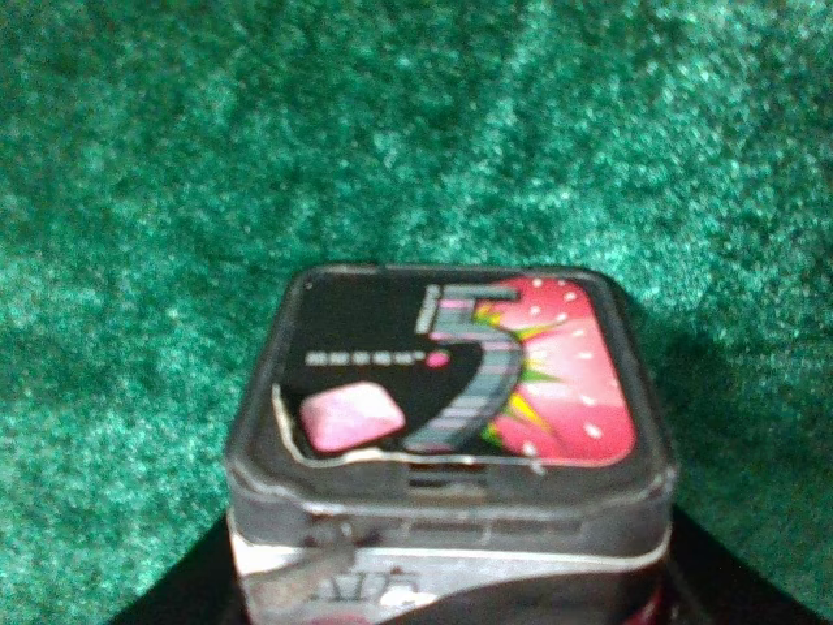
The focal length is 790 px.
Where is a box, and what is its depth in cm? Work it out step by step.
Pixel: (449, 436)
Edge pixels: (228, 445), (670, 445)
Size in pixels = 670 − 228 = 442 px
Real size ≈ 4.1 cm
Depth = focal length × real size ÷ size in pixels = 790 × 4.1 ÷ 442 = 7.3 cm
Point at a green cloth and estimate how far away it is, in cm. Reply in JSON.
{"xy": [201, 150], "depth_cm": 9.7}
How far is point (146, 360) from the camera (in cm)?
11.4
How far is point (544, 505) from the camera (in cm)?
6.9
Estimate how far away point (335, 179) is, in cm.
9.7
